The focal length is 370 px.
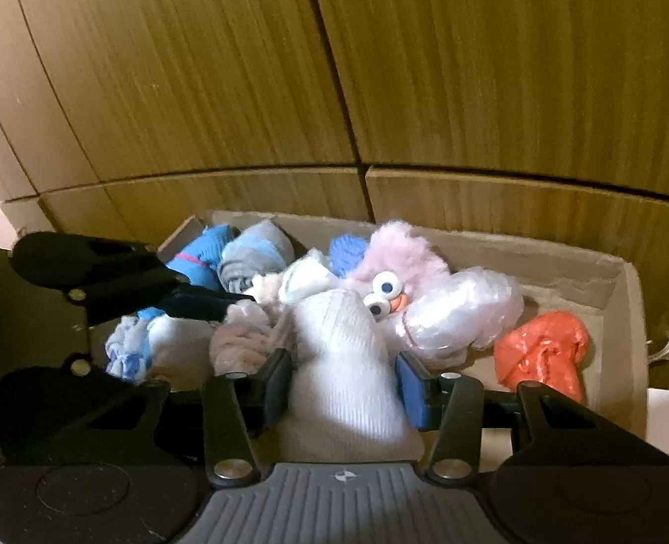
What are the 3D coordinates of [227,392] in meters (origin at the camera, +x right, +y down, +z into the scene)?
(-0.026, 0.029, 0.084)

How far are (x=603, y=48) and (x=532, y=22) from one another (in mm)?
39

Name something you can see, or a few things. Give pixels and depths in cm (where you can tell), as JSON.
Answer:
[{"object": "box", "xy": [614, 280]}, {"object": "white knitted sock roll", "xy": [346, 365], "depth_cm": 11.9}]

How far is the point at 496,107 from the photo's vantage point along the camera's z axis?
0.17m

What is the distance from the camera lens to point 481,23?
0.14 m

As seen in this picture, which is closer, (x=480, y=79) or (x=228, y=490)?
(x=228, y=490)

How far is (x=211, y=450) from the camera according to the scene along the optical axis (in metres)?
0.06

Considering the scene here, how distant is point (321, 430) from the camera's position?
107 millimetres

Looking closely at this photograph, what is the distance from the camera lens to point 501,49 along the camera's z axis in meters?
0.15

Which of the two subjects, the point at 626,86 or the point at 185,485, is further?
the point at 626,86

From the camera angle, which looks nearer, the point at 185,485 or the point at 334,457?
the point at 185,485

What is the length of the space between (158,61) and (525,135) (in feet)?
0.88

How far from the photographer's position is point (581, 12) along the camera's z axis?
4.45 inches

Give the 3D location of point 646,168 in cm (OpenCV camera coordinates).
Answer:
(17.3, -5.8, 14.5)

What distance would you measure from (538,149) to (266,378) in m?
0.18

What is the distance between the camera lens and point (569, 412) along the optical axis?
6.8 cm

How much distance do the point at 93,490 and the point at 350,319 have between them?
10.5 centimetres

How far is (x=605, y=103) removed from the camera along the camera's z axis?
138 mm
